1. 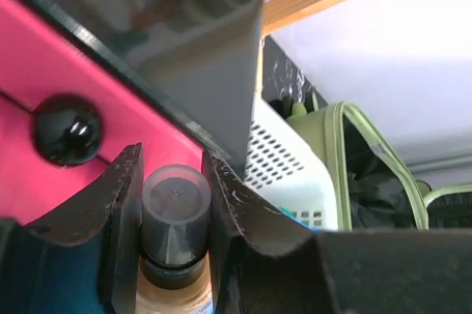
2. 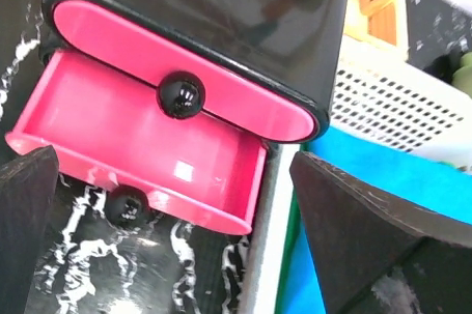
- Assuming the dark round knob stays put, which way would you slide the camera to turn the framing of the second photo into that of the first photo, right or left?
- right
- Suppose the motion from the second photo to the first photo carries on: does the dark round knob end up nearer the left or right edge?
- left
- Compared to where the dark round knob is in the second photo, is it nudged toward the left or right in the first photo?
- left
